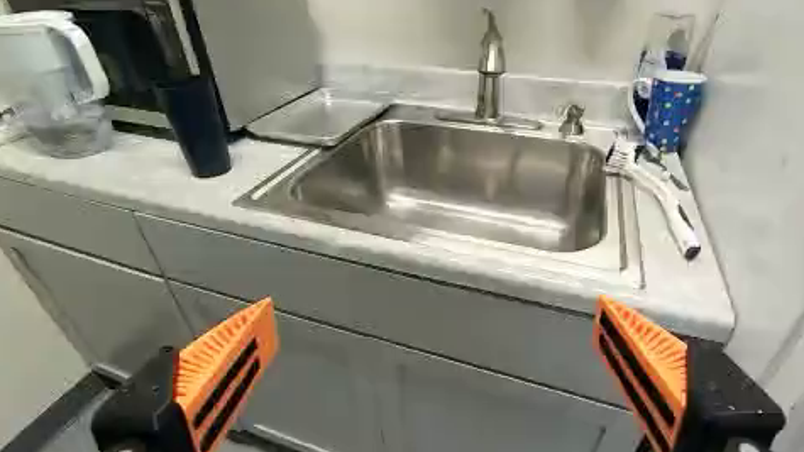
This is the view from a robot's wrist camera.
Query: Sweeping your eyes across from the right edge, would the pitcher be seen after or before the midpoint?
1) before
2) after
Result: 2) after
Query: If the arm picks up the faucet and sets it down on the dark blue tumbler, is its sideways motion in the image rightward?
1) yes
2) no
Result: 2) no
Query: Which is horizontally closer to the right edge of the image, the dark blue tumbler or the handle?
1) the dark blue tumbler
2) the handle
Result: 2) the handle
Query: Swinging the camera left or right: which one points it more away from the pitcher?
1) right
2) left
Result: 1) right
